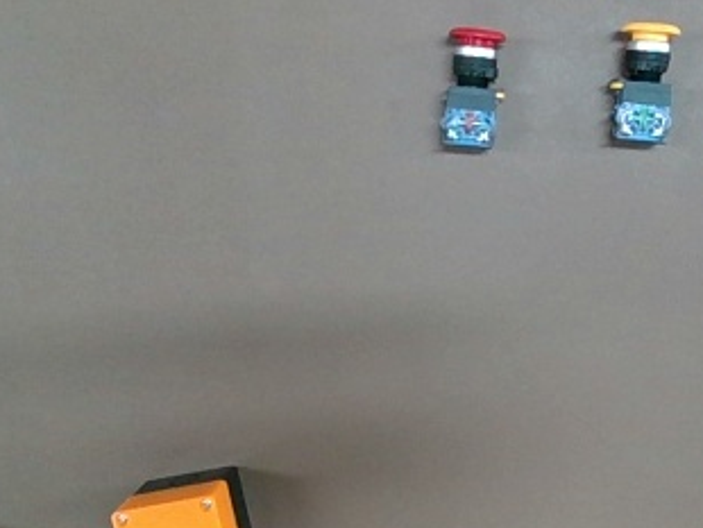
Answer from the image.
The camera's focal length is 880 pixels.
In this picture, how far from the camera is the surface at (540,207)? 60.2 centimetres.
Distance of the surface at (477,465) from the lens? 62.8 centimetres.
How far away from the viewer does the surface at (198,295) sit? 64.1 centimetres.
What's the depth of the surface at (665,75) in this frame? 58.1 centimetres.
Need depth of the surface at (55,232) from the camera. 64.9 centimetres.
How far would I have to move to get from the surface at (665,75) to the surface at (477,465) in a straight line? 30.5 centimetres.
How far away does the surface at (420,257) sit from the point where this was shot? 61.7 centimetres.
